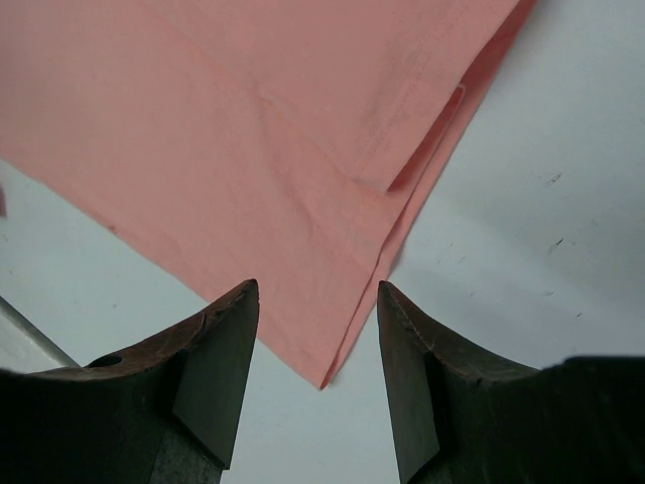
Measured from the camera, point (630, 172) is 19.7 centimeters away.
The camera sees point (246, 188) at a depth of 28.8 centimeters.
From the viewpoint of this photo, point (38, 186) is 38.2 centimeters away.
